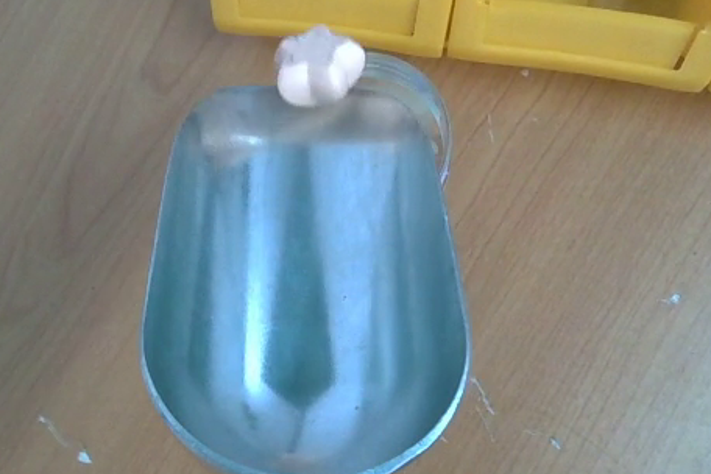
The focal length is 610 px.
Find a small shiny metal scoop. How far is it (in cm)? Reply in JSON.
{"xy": [304, 337], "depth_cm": 12.2}
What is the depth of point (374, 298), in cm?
12.4
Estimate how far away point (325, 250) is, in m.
0.129
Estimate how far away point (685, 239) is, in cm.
29.7
